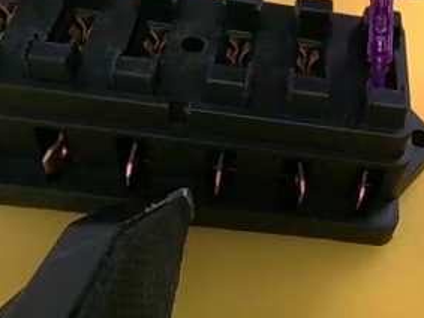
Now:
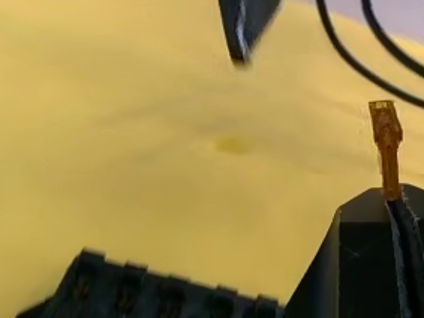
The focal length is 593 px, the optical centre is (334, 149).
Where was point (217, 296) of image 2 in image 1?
[229, 2]
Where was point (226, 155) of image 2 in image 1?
out of view
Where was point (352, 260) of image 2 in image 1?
on the gripper
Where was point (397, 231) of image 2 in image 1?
on the gripper
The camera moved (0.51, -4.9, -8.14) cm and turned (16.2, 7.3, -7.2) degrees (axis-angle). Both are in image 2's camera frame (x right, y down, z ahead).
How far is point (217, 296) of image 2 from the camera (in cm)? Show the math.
Same point in image 1: (229, 2)
Lens distortion: small
Without the rotation = (229, 2) rotated by (-16.2, -7.3, 7.2) degrees = (162, 154)
Shift in y = 154 - 296 = -142 px
Pixels from centre = 154 - 149 = 5 px
Depth = (focal length · move down - pixels from centre · move ahead) / shift = (593 · (-4.9) - 5 · (-8.14)) / (-142) = (-2905.7 - (-40.7)) / (-142) = -2865 / (-142) = 20.2 cm
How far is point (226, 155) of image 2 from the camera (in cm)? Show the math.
Same point in image 1: out of view, so can't triangulate
Estimated depth ≈ 31.0 cm
